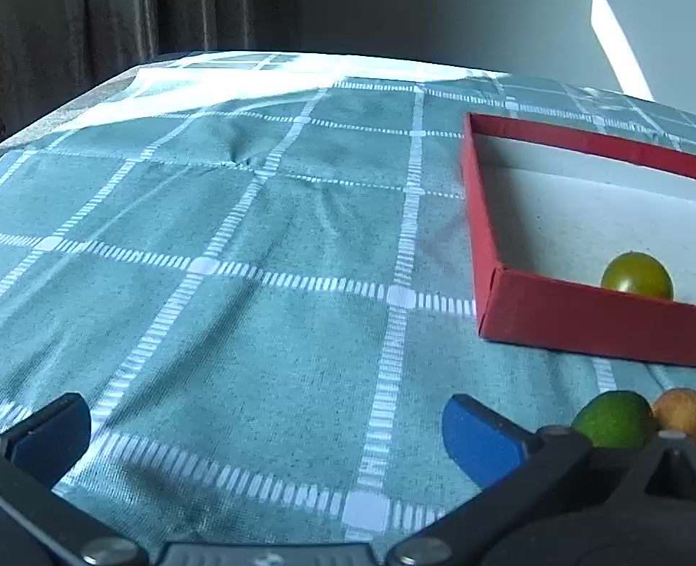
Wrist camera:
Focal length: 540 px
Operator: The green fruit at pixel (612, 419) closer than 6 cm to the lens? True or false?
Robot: false
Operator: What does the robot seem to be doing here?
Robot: It seems to be sorting small fruit-like items into or out of an open container.
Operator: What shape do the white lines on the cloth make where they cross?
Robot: A grid of four-sided checks
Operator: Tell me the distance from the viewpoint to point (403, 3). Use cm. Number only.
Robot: 111.5
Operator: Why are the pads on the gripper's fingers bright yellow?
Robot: They aren't yellow; the gripper's pads are blue.
